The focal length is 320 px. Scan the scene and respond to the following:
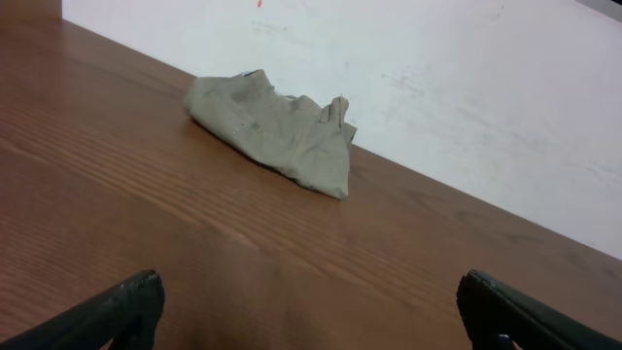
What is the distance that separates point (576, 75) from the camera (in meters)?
0.518

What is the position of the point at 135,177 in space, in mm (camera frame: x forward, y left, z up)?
(342, 193, -2)

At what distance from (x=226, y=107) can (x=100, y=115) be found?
160 millimetres

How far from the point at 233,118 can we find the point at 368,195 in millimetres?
233

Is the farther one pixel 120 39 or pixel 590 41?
pixel 120 39

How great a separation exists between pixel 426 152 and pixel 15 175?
1.963 ft

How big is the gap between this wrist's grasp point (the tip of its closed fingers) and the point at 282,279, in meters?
0.224

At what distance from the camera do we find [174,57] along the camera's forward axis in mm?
604

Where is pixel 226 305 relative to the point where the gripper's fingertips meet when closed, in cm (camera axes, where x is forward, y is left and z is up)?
(16.8, 7.1, -7.5)

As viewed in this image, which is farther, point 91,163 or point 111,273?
point 91,163

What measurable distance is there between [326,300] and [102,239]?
0.208 meters

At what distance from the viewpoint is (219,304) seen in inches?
10.31

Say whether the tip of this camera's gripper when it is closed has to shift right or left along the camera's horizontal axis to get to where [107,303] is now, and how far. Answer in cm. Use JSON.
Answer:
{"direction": "left", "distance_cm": 4.5}

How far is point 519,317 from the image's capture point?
2.75 inches

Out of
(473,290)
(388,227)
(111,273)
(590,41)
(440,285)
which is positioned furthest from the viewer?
(590,41)

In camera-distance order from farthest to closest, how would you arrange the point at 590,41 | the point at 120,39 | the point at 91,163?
1. the point at 120,39
2. the point at 590,41
3. the point at 91,163

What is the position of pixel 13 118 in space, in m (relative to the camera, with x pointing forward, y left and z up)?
(0.344, 0.331, 0.064)

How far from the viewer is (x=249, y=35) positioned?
0.563 meters

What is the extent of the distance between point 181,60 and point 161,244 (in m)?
0.442

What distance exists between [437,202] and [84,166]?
1.718ft

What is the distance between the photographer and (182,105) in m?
0.503

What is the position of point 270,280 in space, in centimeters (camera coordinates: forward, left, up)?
(30.1, 4.1, -10.0)

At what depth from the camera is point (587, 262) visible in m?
0.598

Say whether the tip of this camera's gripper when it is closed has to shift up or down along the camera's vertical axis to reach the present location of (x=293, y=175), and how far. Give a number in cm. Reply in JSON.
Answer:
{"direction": "up", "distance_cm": 3.4}

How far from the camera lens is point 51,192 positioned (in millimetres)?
287

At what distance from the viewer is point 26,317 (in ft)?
0.675

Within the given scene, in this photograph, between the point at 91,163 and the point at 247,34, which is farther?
the point at 247,34
